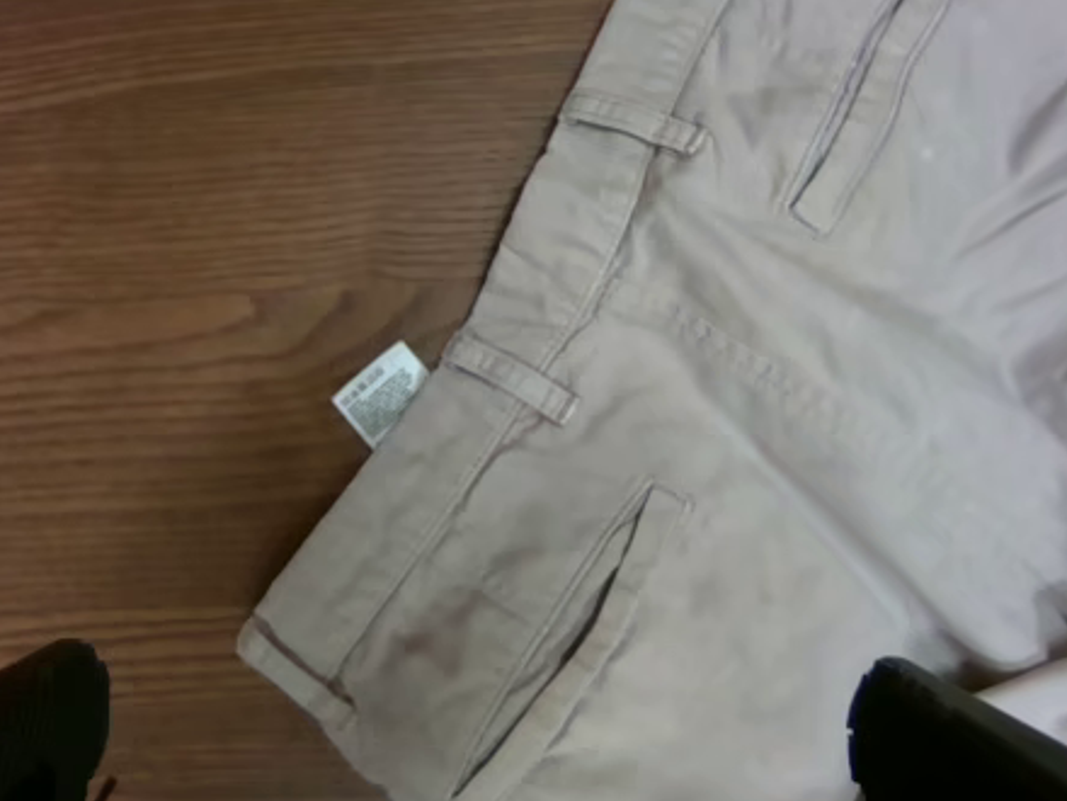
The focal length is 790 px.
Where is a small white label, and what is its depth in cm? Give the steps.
Position in the image: (372, 401)
Opposite edges: (352, 422), (421, 361)
Size in the image = √((421 − 352)² + (422 − 361)²) = 92 px
True size ≈ 3.7 cm
Distance from the camera = focal length × true size ÷ size in the image = 790 × 3.7 ÷ 92 = 31.8 cm
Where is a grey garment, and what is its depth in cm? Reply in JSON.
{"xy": [830, 421], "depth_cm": 31.3}
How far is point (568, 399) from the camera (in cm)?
31.4
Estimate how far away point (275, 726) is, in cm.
31.2
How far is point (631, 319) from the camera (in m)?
0.31
